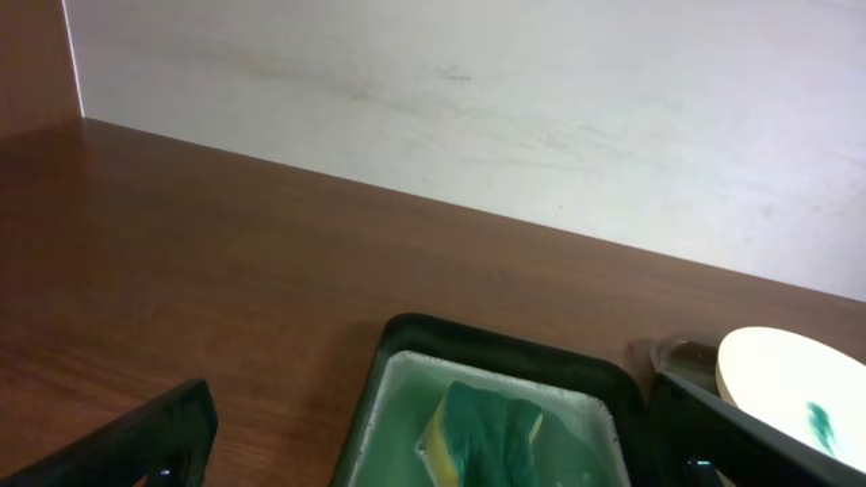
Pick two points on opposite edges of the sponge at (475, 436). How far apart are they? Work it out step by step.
Real size: about 6.6 cm
Edge pixels: (424, 432), (532, 441)
Apparent size = sqrt((532 - 424)^2 + (441 - 432)^2) = 108 px
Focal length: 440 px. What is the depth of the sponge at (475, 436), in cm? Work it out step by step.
Distance from the camera = focal length * real size / apparent size = 440 * 6.6 / 108 = 26.9 cm
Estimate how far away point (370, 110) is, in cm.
60.2
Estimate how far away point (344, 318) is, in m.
0.375
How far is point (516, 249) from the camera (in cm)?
55.6
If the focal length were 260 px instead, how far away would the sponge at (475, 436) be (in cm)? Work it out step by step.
Distance from the camera = focal length * real size / apparent size = 260 * 6.6 / 108 = 15.9 cm
